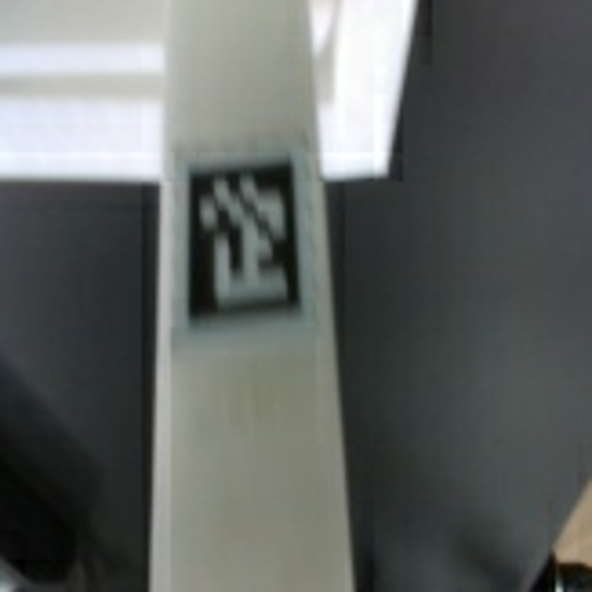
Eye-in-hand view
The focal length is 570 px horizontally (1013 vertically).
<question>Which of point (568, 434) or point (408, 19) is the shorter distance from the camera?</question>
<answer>point (408, 19)</answer>
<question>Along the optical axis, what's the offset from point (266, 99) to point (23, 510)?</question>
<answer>24 centimetres</answer>
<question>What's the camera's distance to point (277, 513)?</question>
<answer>9 centimetres</answer>
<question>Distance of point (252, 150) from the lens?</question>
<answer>11 centimetres</answer>
